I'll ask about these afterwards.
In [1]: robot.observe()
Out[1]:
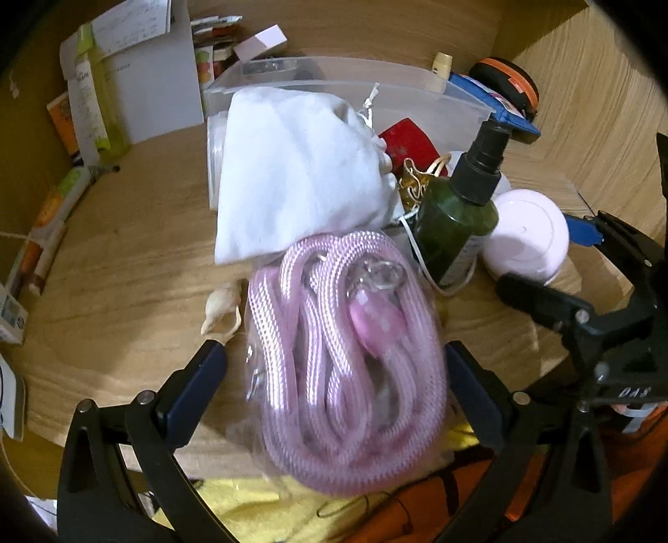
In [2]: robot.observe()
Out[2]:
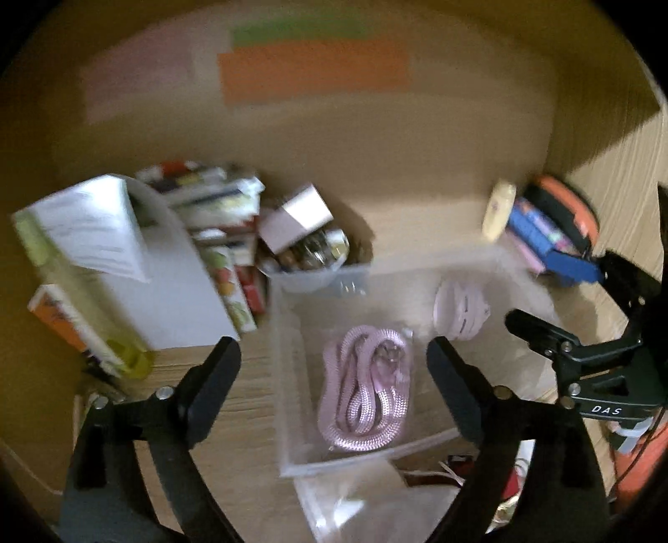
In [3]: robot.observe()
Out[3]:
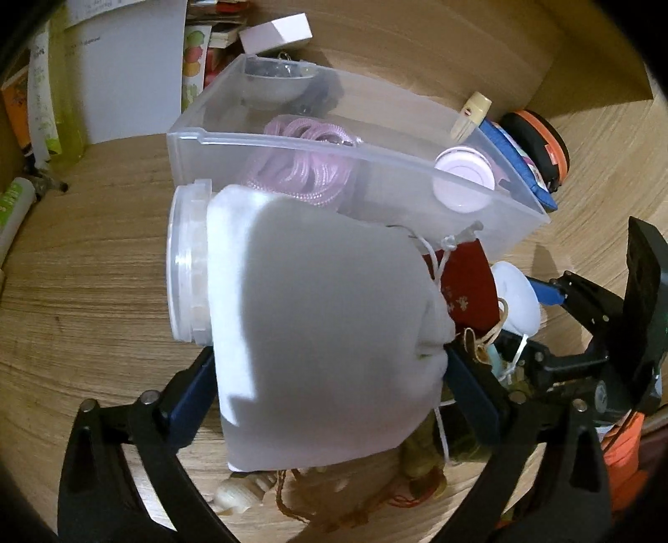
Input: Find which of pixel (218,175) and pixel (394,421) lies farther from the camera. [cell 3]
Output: Pixel (218,175).
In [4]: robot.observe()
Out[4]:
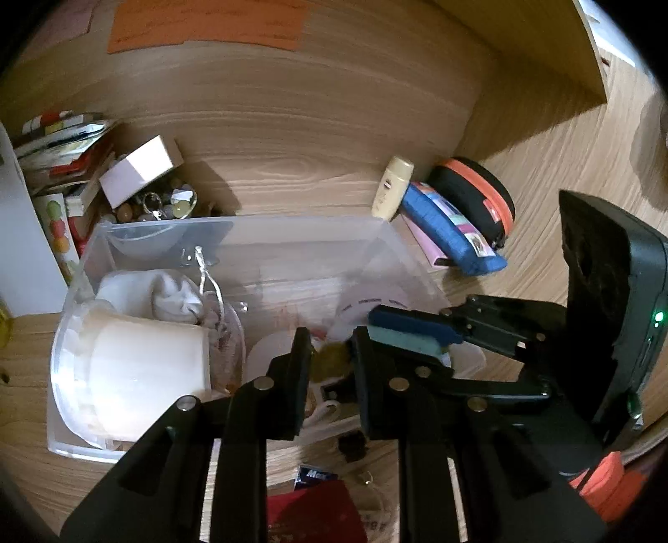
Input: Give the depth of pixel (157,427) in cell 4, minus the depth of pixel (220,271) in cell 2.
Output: -17 centimetres.
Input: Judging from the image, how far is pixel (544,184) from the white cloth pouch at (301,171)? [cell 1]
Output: ~34 centimetres.
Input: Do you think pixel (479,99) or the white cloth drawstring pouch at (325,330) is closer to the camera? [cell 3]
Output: The white cloth drawstring pouch at (325,330).
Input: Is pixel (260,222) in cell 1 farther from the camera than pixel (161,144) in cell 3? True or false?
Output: False.
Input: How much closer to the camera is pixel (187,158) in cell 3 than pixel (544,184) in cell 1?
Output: 16 centimetres.
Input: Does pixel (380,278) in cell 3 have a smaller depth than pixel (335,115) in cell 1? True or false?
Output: True.
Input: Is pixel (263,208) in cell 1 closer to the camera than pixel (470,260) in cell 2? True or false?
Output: True.
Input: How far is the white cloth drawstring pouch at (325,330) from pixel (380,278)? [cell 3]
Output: ~2 centimetres.
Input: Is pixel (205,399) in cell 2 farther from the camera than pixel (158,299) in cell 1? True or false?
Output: False.
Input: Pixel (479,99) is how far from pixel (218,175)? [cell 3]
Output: ~41 centimetres.
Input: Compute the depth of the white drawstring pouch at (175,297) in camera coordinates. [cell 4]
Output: ~13 centimetres.
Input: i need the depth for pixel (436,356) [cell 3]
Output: ~9 centimetres.
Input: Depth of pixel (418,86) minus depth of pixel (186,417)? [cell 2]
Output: ~17 centimetres.
